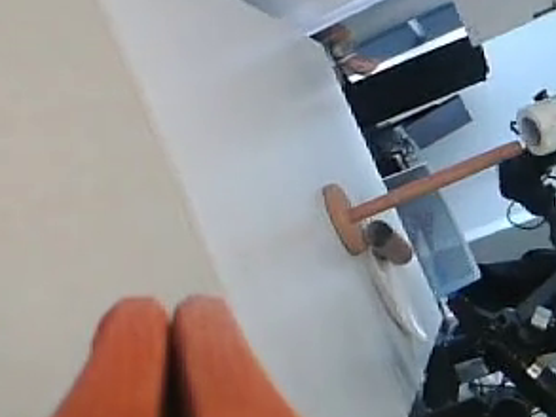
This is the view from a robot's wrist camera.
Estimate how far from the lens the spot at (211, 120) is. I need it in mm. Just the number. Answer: 1230
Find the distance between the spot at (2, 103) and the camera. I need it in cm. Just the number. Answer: 69.5
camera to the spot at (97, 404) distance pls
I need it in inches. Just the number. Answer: 3.5
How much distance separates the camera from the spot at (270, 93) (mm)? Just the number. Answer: 1684
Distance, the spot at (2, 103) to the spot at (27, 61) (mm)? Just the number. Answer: 86
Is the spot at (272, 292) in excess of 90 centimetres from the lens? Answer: yes
